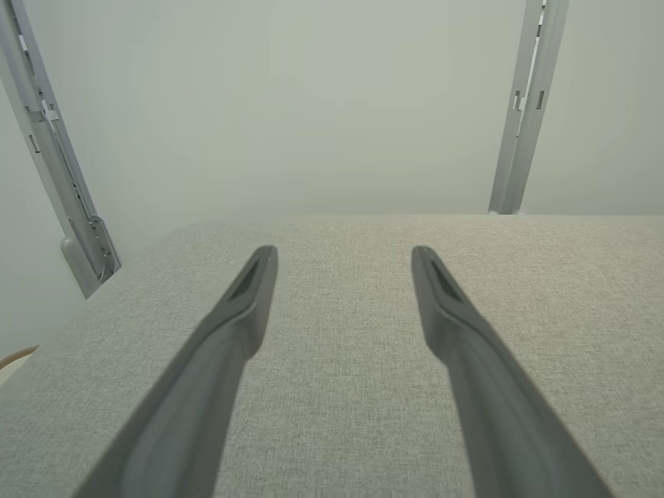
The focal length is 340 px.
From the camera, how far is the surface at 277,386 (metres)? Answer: 0.243 m
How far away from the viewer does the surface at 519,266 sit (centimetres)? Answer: 34.7 cm
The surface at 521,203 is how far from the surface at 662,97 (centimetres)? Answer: 32.3 cm
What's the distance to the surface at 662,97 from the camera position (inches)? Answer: 24.8 in
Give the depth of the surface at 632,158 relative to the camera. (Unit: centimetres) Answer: 69.5 cm
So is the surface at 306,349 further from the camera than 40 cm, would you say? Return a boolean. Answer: false
